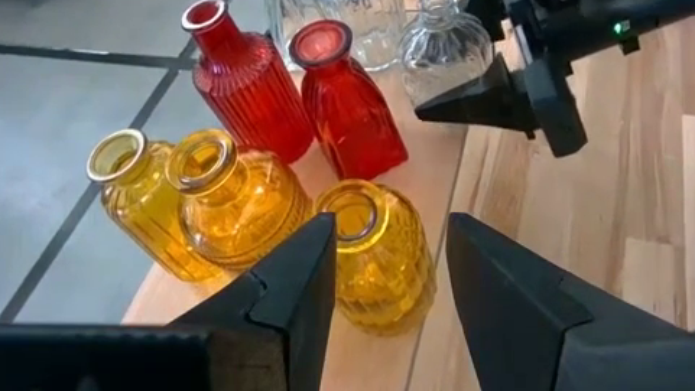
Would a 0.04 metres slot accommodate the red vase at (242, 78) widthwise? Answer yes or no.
No.
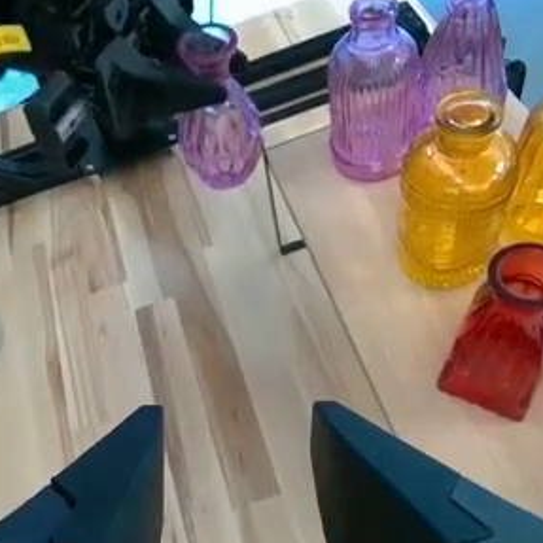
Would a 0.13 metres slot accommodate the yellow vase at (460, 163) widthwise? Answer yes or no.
Yes.
